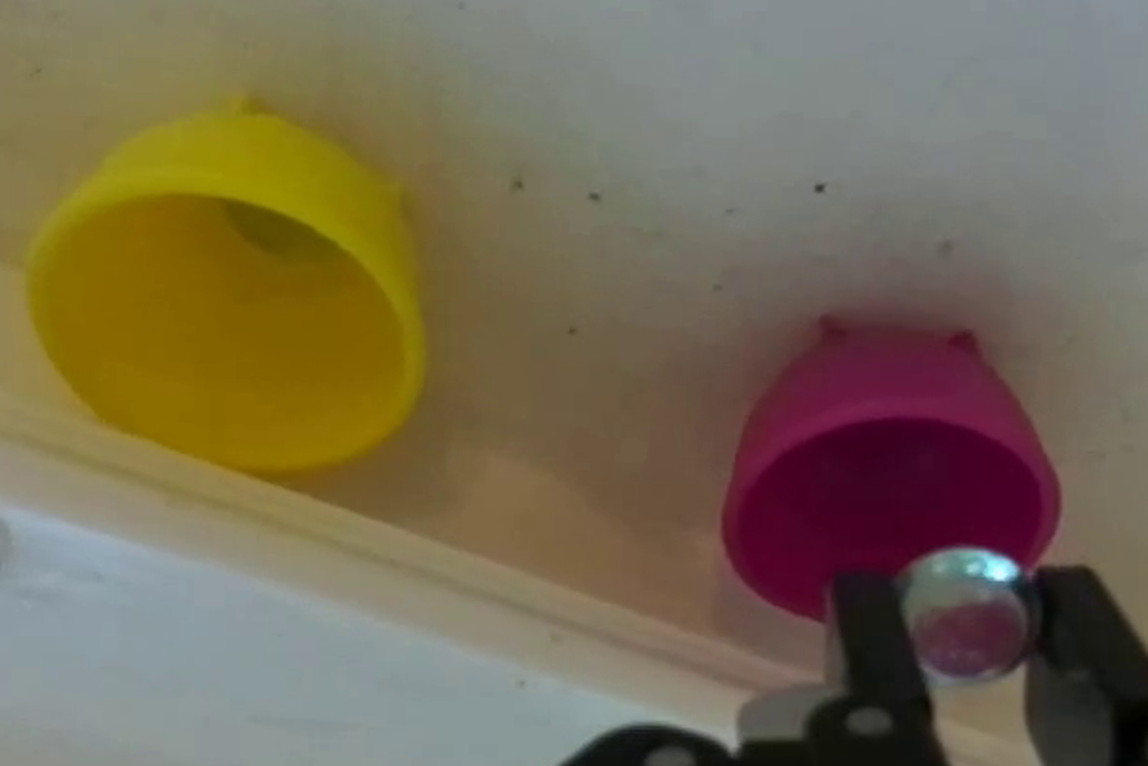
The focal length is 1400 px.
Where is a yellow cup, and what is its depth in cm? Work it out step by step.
Pixel: (217, 262)
Endpoints: (39, 334), (412, 260)
Size in the image = √((412 - 39)² + (334 - 260)²) = 380 px
Real size ≈ 5.9 cm
Depth = focal length · real size / size in the image = 1400 · 5.9 / 380 = 21.7 cm
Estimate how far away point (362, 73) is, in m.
0.221
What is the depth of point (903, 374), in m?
0.234
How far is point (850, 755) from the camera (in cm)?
12.2
